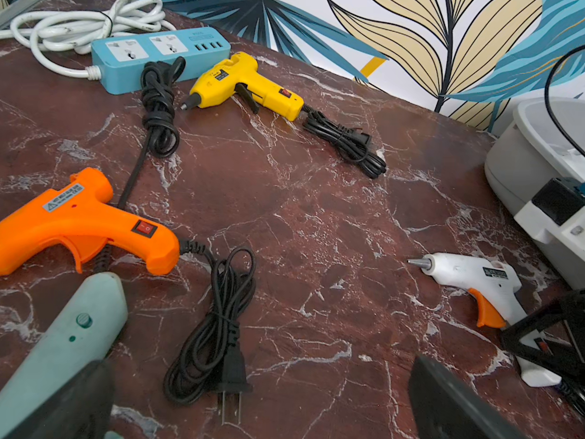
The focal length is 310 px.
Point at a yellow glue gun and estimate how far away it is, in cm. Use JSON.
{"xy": [235, 76], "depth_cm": 37.3}
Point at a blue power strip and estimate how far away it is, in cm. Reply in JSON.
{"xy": [120, 55], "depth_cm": 32.8}
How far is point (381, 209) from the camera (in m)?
0.353
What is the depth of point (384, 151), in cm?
42.1
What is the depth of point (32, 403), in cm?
15.6
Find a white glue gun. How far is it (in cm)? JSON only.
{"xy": [489, 280], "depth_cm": 30.7}
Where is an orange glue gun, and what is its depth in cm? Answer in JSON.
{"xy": [71, 217], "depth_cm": 21.7}
